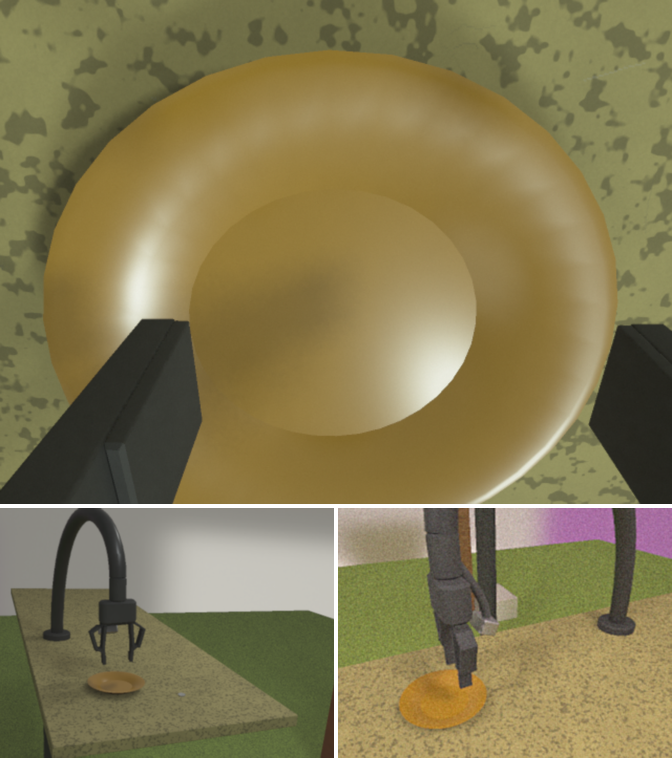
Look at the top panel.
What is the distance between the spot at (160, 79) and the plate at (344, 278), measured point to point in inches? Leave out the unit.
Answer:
2.6
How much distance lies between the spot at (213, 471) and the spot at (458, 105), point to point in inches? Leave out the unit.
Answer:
4.8
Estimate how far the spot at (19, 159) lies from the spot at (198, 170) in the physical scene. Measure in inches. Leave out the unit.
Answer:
1.9
